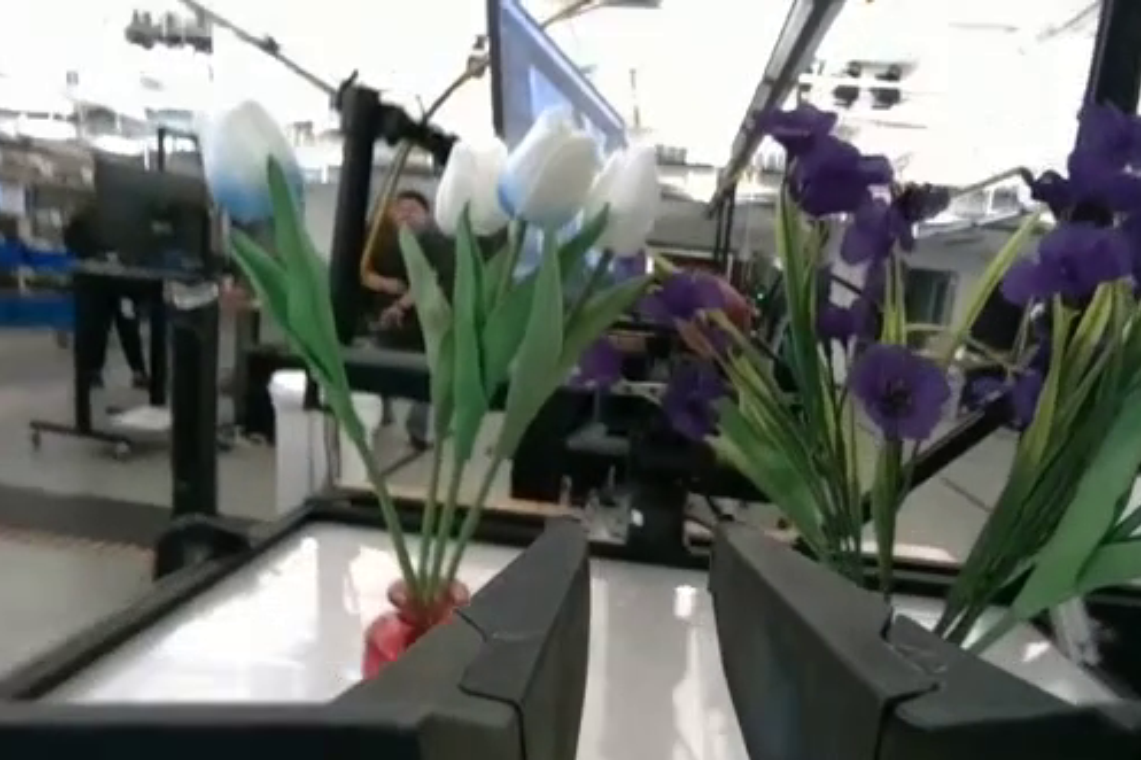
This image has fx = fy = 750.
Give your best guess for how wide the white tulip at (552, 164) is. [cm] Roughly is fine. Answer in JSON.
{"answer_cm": 4}
